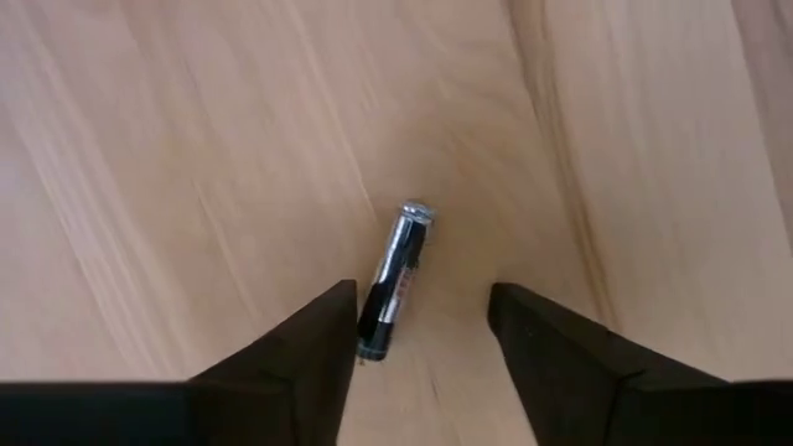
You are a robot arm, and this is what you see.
What depth does the camera see the loose battery seen at <395, 284> at? A rough figure will do. Answer in a sentence.

The loose battery seen at <395, 284> is at a depth of 101 mm.

what is distance of the wooden table seen at <186, 148> to the camera
A rough figure will do. Answer in a sentence.

Relative to the camera, the wooden table seen at <186, 148> sits at a depth of 106 mm.

Next: overall length of the loose battery seen at <395, 284>. A rough figure will do. Answer in a sentence.

Physically, the loose battery seen at <395, 284> is about 43 mm in length.

